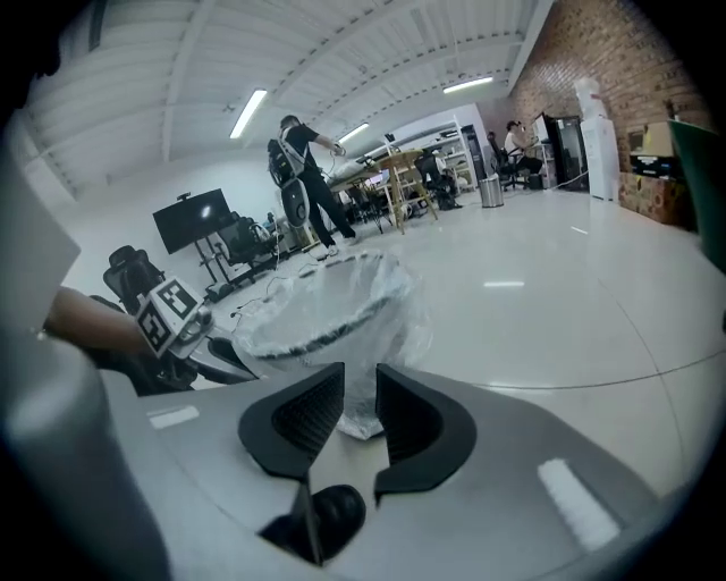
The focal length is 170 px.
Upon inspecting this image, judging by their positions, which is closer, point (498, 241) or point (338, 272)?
point (338, 272)

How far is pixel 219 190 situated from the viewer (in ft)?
7.407

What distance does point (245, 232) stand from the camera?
8.060ft

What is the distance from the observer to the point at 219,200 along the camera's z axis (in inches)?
89.62

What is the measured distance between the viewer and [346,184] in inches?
76.27

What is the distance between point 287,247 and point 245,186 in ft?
5.476

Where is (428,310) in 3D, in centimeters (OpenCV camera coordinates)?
(20.6, 8.1, 51.2)

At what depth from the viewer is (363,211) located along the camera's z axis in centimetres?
412.2

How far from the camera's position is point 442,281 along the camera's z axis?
622mm

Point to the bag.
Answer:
(361, 420)

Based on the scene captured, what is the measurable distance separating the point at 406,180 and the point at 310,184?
3.993 metres

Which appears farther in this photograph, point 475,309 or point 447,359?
point 475,309

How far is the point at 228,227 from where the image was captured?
7.492 ft

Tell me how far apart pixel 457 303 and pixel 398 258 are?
0.597m

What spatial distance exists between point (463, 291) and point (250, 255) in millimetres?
2647

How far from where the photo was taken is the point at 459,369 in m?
0.308

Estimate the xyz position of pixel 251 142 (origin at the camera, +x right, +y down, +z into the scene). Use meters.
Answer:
(-2.533, -3.246, 2.802)
